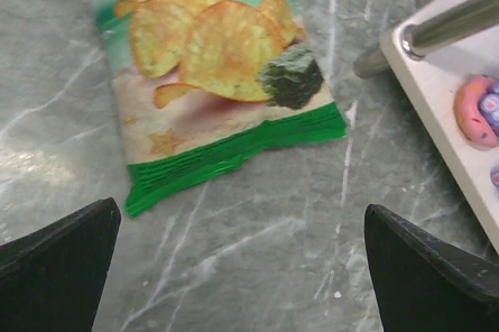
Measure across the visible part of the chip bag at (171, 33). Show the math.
True size ≈ 12.7 cm
Edges: (106, 48), (293, 7)
Size in the image = √((293 - 106)² + (48 - 7)²) = 191 px
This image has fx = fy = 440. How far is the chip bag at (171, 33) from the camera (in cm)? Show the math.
Depth = focal length · true size / size in the image = 440 · 12.7 / 191 = 29.3 cm
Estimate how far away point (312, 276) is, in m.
0.37
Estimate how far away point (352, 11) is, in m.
0.42
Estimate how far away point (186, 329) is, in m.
0.32
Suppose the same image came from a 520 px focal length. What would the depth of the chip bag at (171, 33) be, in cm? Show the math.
Depth = focal length · true size / size in the image = 520 · 12.7 / 191 = 34.6 cm
